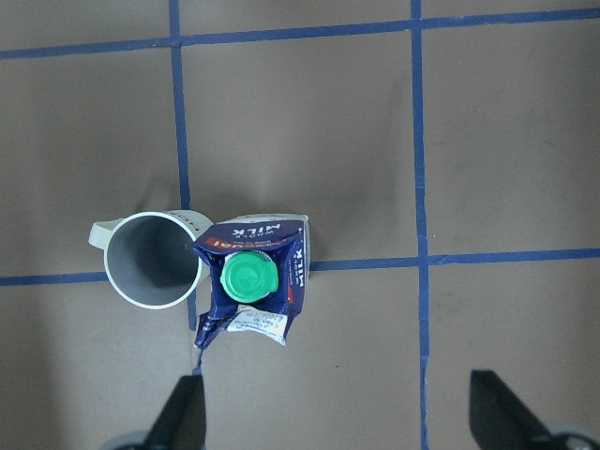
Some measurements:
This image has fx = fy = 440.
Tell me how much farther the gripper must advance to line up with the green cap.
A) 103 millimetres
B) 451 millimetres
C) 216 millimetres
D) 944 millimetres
A) 103 millimetres
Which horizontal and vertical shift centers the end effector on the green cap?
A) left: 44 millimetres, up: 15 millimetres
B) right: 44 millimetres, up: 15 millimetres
A) left: 44 millimetres, up: 15 millimetres
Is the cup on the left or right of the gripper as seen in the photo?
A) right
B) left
B) left
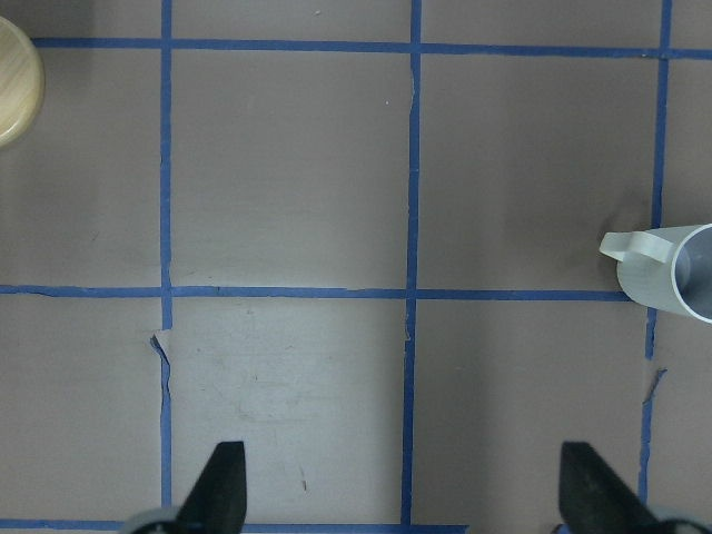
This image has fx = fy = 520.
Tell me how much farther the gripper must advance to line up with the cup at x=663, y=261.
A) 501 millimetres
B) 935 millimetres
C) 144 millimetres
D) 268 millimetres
D) 268 millimetres
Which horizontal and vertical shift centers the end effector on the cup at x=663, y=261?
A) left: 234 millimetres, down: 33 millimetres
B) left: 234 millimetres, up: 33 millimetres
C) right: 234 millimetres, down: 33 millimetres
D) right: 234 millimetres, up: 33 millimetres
D) right: 234 millimetres, up: 33 millimetres
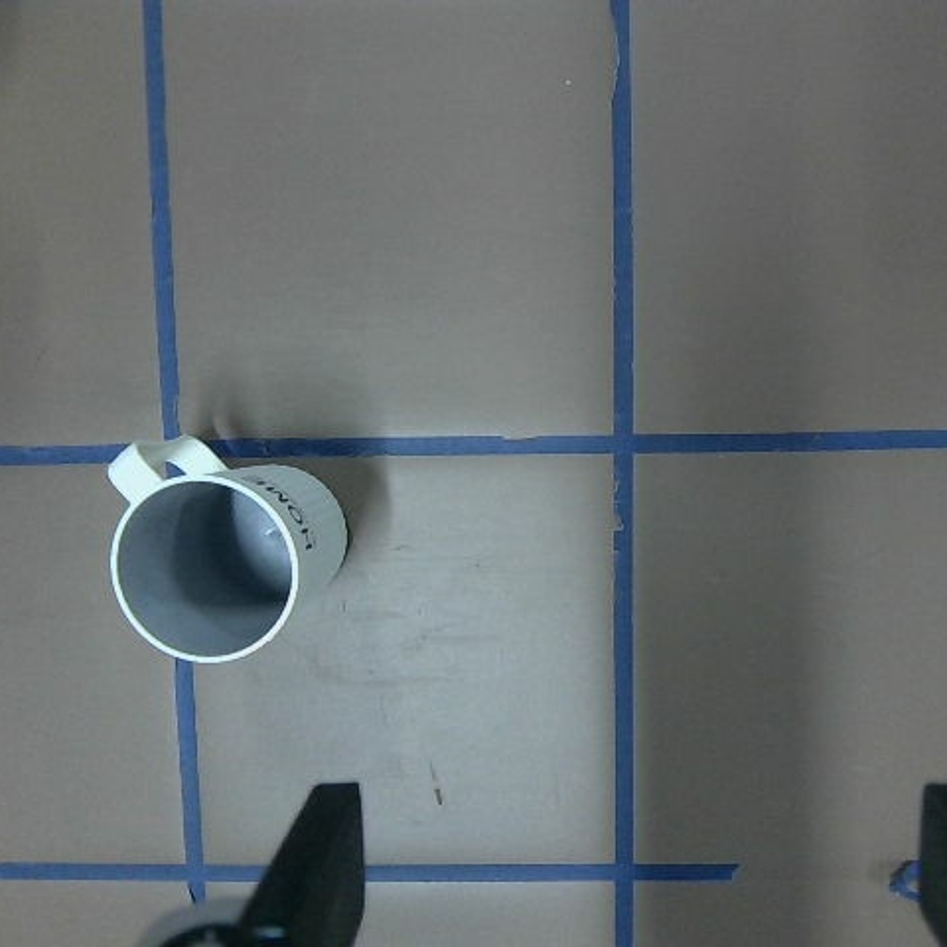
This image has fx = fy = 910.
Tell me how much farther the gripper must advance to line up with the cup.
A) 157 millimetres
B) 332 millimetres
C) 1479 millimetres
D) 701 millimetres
B) 332 millimetres
